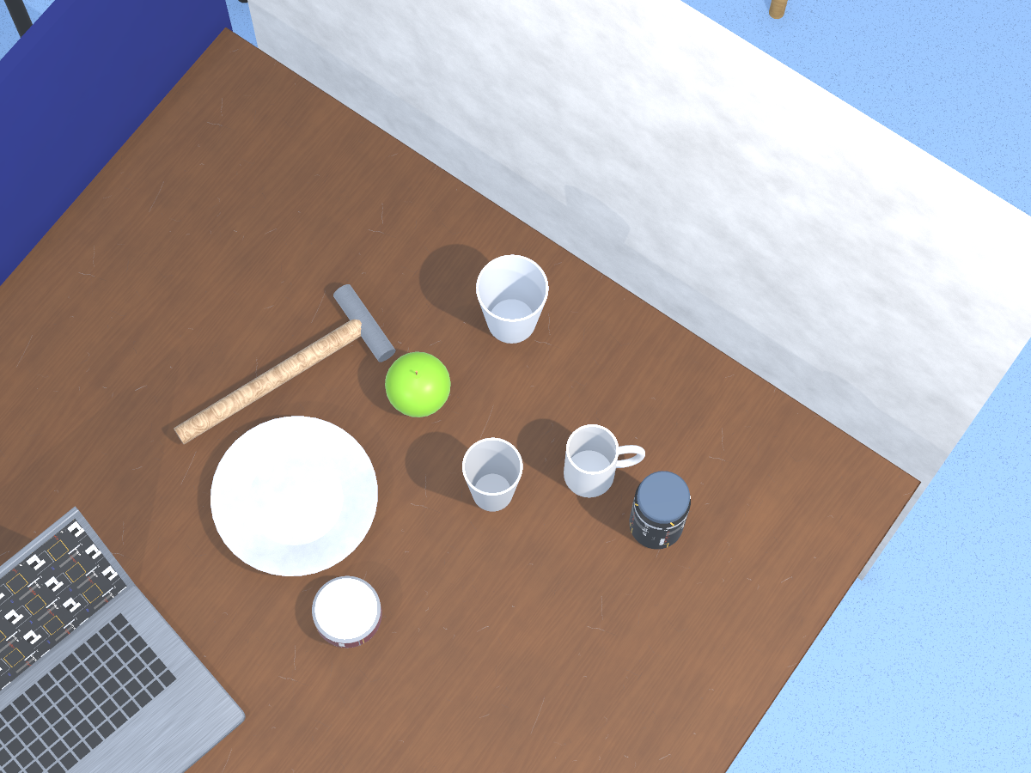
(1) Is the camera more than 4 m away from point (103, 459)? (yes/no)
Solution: No
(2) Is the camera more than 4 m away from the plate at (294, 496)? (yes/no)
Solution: No
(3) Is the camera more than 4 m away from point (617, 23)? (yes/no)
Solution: No
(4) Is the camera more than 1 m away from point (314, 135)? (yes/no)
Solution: Yes
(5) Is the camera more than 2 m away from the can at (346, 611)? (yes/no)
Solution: Yes
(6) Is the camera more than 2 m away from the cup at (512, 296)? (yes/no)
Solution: Yes
